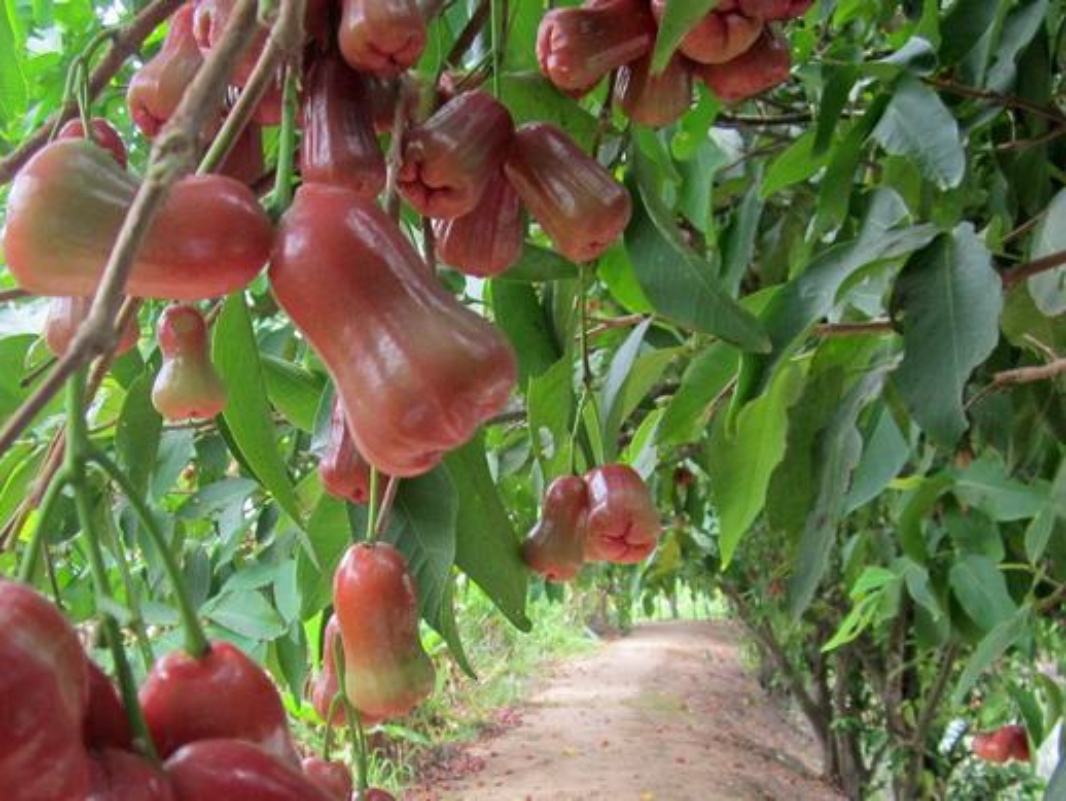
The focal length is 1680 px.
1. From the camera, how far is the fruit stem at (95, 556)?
roughly 42.0 cm
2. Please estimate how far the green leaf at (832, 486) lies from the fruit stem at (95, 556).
roughly 66.7 cm
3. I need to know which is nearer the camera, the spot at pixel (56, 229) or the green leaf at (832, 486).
the spot at pixel (56, 229)
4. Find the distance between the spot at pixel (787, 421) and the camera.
roughly 100.0 cm
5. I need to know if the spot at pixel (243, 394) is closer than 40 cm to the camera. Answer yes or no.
no
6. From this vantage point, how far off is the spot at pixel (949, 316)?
roughly 82.4 cm
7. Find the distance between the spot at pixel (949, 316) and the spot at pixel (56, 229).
roughly 47.6 cm
